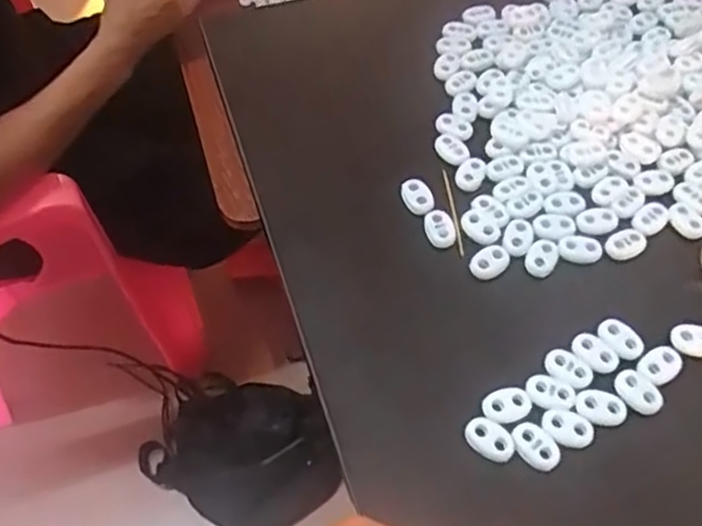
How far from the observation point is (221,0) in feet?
2.784

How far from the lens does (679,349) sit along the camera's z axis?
0.336 metres

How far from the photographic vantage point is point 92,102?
0.742 m

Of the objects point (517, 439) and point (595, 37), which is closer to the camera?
point (517, 439)

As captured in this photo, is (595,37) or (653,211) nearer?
(653,211)

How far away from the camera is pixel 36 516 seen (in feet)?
3.389

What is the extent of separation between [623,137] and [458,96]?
0.324ft

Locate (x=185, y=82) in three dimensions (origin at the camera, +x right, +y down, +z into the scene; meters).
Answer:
(-0.192, -0.209, 0.800)

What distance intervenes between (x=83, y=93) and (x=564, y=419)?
61.2 centimetres

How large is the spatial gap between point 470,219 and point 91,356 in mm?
799

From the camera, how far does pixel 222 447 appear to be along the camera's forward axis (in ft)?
3.469

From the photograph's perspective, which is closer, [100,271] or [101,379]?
[100,271]

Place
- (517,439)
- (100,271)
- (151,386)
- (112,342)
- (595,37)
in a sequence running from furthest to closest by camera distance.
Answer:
1. (151,386)
2. (112,342)
3. (100,271)
4. (595,37)
5. (517,439)

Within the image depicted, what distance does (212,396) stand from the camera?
108.9 cm

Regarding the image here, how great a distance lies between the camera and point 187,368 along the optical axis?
3.503 feet

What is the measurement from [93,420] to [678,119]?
0.971 m

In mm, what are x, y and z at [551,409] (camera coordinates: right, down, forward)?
(92, 67, 318)

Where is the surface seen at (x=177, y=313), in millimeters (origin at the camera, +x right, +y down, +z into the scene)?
(-249, 73, 991)

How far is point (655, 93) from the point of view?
417 mm

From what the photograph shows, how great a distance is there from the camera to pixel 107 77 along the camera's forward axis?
0.747 m

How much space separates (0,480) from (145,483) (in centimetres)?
22.7

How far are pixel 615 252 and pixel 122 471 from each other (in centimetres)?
89.6

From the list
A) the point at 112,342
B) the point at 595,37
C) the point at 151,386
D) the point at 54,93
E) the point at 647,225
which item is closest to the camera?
the point at 647,225
